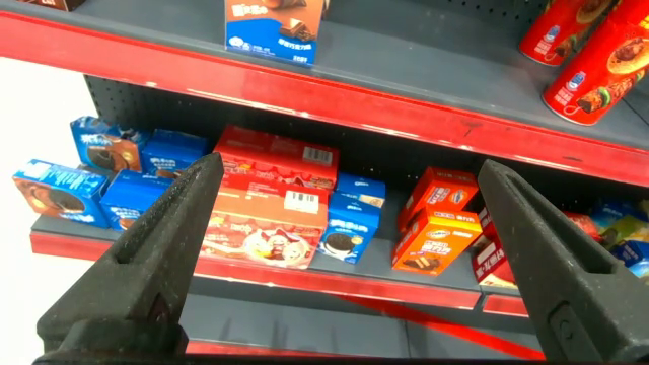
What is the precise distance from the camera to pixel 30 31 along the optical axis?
12.61 inches

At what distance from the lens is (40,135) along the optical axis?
745 mm

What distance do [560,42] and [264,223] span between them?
52.1 cm

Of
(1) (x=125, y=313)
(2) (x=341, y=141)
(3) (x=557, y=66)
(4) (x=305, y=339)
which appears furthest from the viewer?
(4) (x=305, y=339)

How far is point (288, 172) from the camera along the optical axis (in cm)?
63.5

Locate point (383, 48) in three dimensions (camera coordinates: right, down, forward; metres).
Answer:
(0.073, -0.169, 0.409)

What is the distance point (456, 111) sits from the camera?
35.7 centimetres

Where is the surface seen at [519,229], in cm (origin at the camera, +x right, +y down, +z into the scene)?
(6.0, 1.4, 10.1)

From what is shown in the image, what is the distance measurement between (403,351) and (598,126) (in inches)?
32.73

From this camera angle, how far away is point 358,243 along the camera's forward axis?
2.196ft

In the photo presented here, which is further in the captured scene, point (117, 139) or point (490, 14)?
point (117, 139)

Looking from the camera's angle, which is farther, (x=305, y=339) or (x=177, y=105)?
(x=305, y=339)

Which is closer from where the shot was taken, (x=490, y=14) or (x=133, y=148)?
(x=490, y=14)

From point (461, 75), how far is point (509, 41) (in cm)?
18.5

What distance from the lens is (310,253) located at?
24.87 inches

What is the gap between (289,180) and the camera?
2.106 ft

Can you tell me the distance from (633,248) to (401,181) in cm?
50.1

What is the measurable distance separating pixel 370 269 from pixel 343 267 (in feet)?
0.198

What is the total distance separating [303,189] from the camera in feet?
2.089

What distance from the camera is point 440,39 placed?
46.2cm

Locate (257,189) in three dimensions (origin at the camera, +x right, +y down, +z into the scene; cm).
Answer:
(-12.4, 0.7, 61.5)

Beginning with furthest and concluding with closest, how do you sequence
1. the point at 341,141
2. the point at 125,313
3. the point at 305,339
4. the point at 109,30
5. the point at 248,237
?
the point at 305,339
the point at 341,141
the point at 248,237
the point at 109,30
the point at 125,313

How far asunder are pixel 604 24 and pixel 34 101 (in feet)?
3.234
